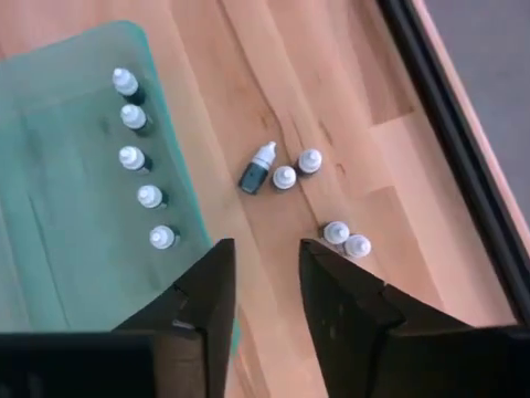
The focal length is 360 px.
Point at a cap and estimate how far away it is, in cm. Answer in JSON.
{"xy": [125, 82], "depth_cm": 28.9}
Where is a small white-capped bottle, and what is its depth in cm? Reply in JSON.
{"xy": [135, 160], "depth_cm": 28.2}
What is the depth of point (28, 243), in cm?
31.5
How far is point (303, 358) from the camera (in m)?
0.299
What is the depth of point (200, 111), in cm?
32.6
